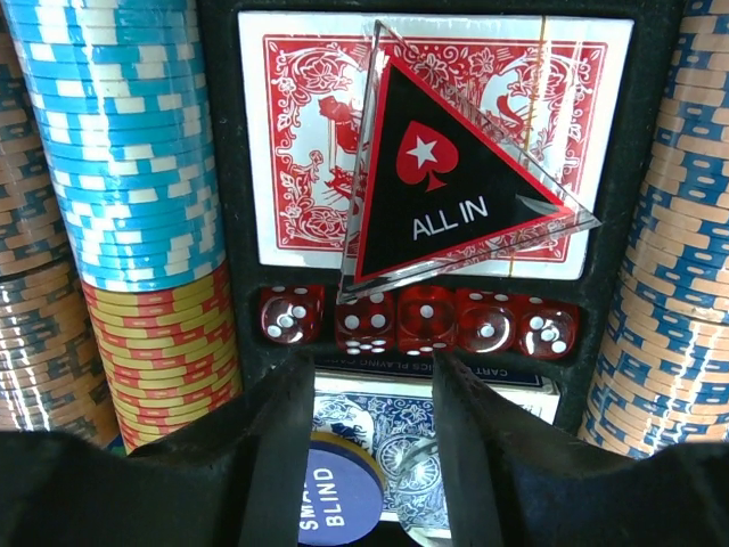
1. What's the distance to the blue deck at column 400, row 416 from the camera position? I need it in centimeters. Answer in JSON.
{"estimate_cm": 15.9}
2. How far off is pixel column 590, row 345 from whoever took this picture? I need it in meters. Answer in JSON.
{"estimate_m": 0.144}
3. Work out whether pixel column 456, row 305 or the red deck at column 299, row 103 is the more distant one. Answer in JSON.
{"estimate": "pixel column 456, row 305"}
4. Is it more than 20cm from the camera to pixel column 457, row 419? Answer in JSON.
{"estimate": false}
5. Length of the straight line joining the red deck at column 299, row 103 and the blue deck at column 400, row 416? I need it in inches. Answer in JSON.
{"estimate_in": 3.9}
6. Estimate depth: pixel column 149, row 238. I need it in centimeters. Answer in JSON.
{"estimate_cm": 12.2}
